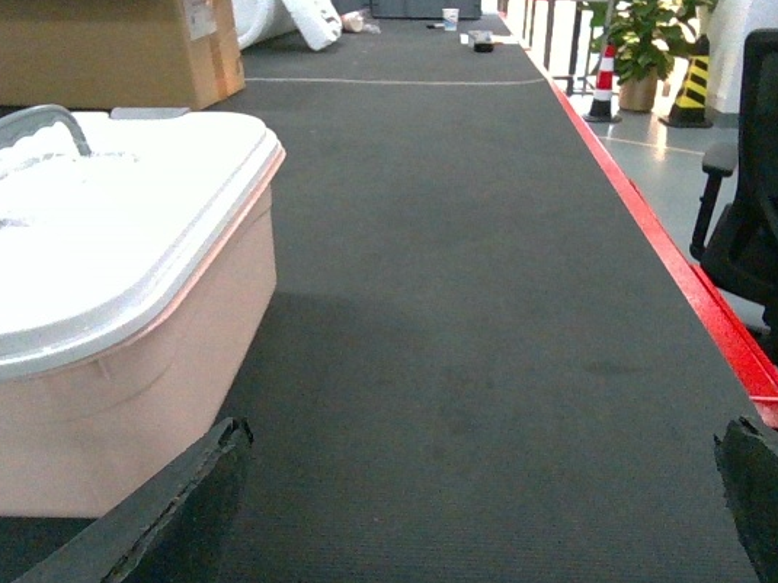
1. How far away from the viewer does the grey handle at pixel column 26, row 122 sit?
Roughly 35.0 centimetres from the viewpoint.
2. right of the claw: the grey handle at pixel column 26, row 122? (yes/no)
no
